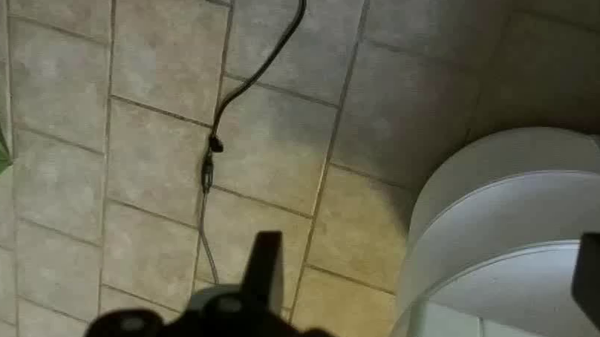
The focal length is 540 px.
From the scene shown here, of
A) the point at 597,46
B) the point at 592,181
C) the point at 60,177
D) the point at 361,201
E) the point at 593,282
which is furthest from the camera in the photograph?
the point at 60,177

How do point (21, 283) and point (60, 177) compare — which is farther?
point (21, 283)

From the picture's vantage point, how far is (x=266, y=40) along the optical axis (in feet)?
4.28

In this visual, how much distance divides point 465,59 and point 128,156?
92.9 cm

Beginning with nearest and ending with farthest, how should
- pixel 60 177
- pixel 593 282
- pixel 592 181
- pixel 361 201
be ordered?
pixel 593 282
pixel 592 181
pixel 361 201
pixel 60 177

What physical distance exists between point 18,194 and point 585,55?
5.235 feet

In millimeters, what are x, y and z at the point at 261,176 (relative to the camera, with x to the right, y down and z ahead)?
(-101, 22, 1438)

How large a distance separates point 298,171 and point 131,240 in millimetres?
588

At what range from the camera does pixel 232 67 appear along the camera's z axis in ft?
4.45

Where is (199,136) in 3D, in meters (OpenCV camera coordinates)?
(-0.262, -0.083, 1.449)

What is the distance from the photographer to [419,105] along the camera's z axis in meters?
1.25

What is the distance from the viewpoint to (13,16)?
1494 millimetres

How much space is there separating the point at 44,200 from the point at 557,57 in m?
1.46

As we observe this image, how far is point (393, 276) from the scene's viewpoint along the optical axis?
1.43m

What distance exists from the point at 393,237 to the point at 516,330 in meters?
0.98

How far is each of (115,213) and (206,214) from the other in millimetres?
293

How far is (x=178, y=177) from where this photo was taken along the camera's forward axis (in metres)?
1.51

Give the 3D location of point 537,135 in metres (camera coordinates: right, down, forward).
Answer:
(0.483, -0.067, 1.091)

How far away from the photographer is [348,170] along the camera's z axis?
1.36m

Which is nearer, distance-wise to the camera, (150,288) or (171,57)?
(171,57)

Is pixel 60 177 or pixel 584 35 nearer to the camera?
pixel 584 35

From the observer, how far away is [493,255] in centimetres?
68.9

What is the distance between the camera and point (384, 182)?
134.2 cm
